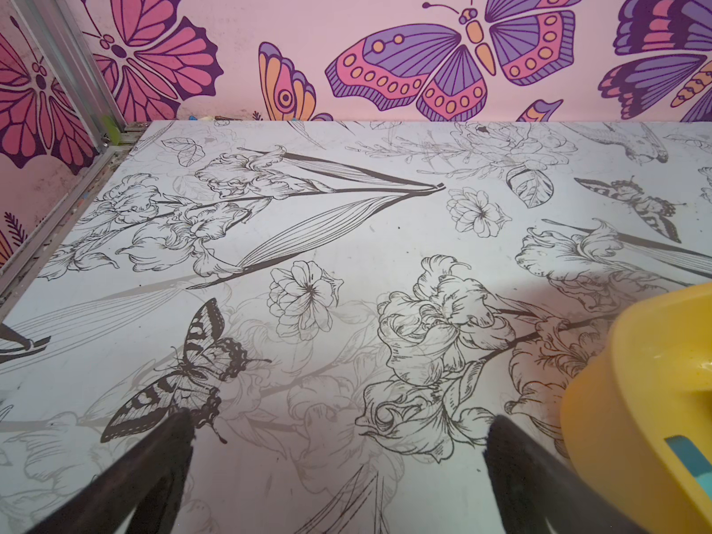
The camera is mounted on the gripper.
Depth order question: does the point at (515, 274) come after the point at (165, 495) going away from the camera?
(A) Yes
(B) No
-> (A) Yes
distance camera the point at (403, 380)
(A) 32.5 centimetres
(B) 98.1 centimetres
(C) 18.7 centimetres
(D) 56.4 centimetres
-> (C) 18.7 centimetres
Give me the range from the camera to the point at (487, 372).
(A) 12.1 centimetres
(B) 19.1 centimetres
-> (B) 19.1 centimetres
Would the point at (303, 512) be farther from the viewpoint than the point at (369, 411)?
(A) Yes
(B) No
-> (B) No
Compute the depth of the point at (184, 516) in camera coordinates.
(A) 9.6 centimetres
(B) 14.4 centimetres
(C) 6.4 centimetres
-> (B) 14.4 centimetres
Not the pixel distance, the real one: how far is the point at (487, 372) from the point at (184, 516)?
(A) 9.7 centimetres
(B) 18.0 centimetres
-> (B) 18.0 centimetres
